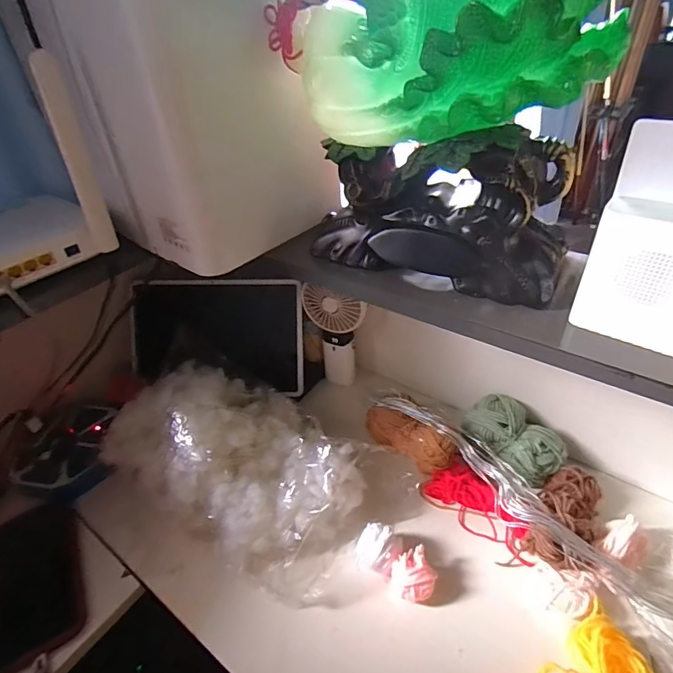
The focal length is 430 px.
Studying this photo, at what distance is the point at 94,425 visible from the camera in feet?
1.877

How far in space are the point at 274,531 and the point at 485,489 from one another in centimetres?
22.7

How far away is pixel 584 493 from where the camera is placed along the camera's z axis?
44.0cm

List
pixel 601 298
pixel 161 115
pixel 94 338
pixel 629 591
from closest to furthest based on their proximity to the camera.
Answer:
pixel 601 298 < pixel 161 115 < pixel 629 591 < pixel 94 338

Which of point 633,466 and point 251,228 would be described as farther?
point 633,466

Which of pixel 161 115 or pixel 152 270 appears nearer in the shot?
pixel 161 115

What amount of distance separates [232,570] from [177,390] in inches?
7.57

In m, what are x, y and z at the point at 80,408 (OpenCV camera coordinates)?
(-0.354, 0.099, 0.594)

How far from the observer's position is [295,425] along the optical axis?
1.601 ft

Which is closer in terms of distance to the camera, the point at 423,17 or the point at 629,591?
the point at 423,17

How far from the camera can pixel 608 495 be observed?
468 millimetres

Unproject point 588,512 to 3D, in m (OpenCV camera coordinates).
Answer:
(0.254, 0.177, 0.433)

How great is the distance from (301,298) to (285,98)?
0.838 ft

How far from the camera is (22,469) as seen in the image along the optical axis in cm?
52.2

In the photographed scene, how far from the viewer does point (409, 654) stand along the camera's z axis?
0.380 m

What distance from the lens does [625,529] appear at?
40.8 cm

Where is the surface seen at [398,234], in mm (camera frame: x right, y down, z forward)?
(53, -89, 372)

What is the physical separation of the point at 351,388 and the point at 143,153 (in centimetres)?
40.6

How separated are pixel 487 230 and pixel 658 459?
360 mm

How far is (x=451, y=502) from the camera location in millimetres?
476

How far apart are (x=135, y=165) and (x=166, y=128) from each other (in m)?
0.077

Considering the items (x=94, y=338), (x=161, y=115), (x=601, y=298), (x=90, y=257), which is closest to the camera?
(x=601, y=298)

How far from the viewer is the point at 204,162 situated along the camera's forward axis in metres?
0.358
